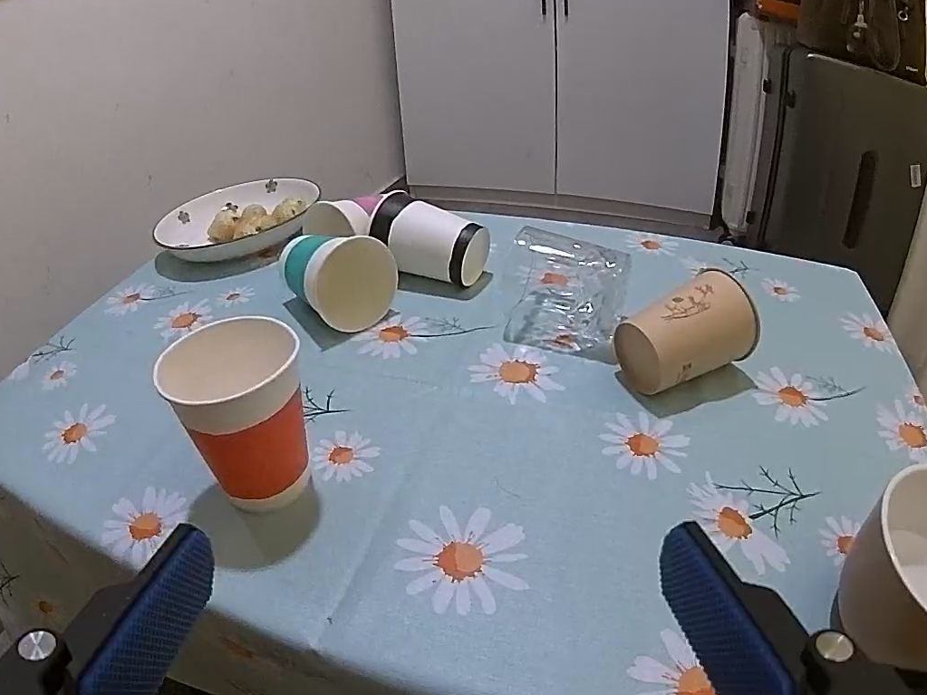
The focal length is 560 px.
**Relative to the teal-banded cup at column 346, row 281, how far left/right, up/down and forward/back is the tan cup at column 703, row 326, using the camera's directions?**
23.7 centimeters right, then 4.0 centimeters down, then 9.0 centimeters back

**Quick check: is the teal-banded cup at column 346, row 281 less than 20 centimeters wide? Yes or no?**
yes

